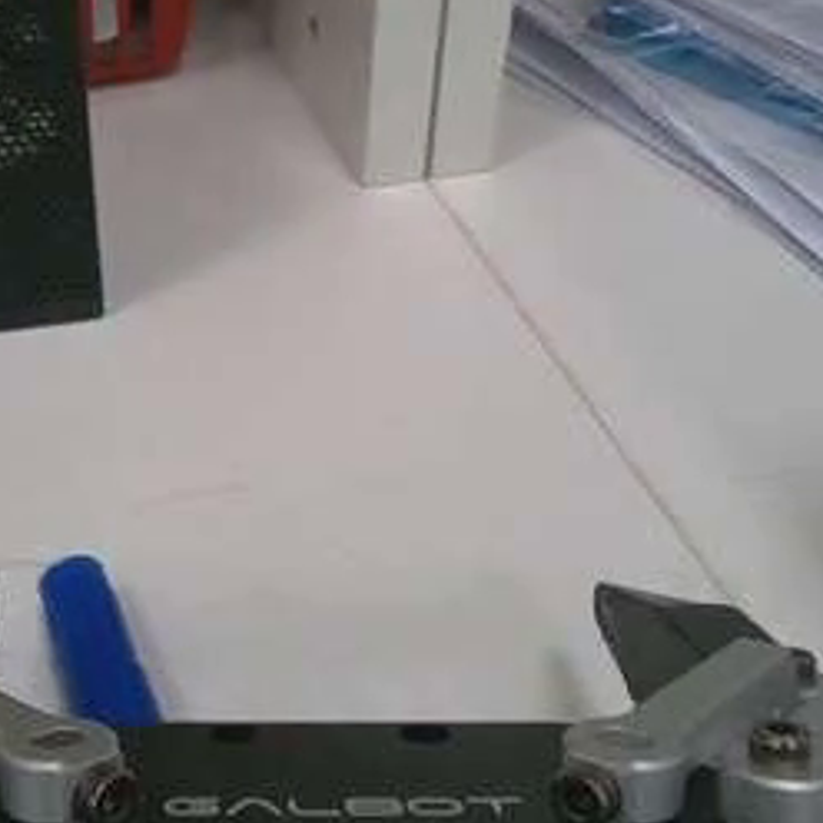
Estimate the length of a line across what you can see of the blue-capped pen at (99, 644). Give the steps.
True size ≈ 1.4 cm
Endpoints: (52, 661), (130, 633)
Apparent size = √((130 − 52)² + (661 − 633)²) = 83 px
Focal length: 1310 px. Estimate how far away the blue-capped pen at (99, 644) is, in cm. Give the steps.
Distance from the camera = focal length × true size / apparent size = 1310 × 1.4 / 83 = 22.1 cm
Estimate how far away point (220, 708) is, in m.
0.226
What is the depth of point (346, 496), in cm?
26.7
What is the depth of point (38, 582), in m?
0.248
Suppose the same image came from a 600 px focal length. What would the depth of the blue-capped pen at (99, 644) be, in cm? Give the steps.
Distance from the camera = focal length × true size / apparent size = 600 × 1.4 / 83 = 10.1 cm
